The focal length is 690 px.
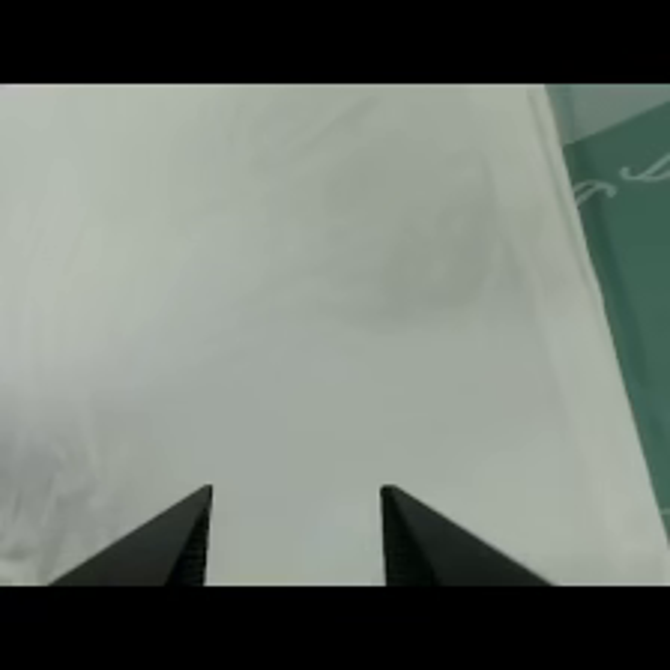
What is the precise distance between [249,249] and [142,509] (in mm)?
194

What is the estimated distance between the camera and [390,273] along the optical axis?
0.307 m

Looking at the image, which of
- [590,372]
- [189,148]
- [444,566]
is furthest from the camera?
[189,148]

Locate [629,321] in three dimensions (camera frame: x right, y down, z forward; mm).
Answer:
(121, -18, 245)

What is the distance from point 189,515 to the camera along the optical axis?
0.168 m

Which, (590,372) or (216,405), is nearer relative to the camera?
(590,372)

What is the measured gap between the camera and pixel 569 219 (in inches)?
10.01

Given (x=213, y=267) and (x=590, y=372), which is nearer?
(x=590, y=372)

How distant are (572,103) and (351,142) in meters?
0.098

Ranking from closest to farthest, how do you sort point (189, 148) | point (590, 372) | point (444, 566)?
point (444, 566)
point (590, 372)
point (189, 148)

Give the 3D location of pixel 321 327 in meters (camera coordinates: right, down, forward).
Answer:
(0.015, -0.022, 0.336)

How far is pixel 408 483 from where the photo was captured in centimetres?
31.3

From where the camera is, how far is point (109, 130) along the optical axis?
0.422 m

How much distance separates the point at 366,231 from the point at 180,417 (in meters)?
0.168

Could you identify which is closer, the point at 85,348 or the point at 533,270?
the point at 533,270

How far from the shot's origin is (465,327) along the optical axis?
0.286m

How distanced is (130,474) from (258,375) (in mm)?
137

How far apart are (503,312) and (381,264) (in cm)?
6.2

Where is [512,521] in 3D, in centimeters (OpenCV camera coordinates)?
(9.1, 6.2, 28.2)

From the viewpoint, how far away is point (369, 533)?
331 millimetres

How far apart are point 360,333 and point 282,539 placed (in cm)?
12.4

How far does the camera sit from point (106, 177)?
1.410ft

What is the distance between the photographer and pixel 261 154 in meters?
0.348
